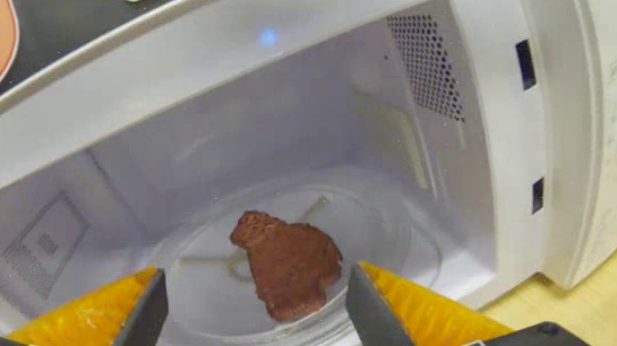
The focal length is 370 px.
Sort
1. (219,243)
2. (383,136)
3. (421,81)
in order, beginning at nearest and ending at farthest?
(421,81)
(383,136)
(219,243)

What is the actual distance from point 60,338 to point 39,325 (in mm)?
11

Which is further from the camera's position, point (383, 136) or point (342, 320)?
point (383, 136)

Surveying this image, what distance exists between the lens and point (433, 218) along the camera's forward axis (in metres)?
0.259

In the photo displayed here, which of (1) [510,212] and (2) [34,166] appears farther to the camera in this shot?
(1) [510,212]

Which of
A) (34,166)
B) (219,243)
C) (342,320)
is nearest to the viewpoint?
(34,166)

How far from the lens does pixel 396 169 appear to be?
29.6cm

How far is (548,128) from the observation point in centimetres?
15.0

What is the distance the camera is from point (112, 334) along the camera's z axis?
86 mm

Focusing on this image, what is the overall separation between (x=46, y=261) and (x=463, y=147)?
0.310 meters

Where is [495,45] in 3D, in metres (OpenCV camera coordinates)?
(0.082, -0.057, 0.132)

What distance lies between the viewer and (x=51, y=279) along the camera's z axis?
0.741 ft

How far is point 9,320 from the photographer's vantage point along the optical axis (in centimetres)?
15.4

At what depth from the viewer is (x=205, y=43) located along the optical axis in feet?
0.345

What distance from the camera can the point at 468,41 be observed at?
0.129 meters

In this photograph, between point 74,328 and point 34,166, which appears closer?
point 74,328

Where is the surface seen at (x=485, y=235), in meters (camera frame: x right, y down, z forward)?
(0.106, 0.044, 0.196)

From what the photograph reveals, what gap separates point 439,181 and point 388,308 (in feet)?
0.441

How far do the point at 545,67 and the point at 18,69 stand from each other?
0.618m

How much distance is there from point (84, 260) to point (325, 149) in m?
0.286

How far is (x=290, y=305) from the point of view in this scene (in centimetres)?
24.0

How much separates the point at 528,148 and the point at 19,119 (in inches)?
8.79

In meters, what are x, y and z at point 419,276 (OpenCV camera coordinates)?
(0.078, 0.081, 0.233)
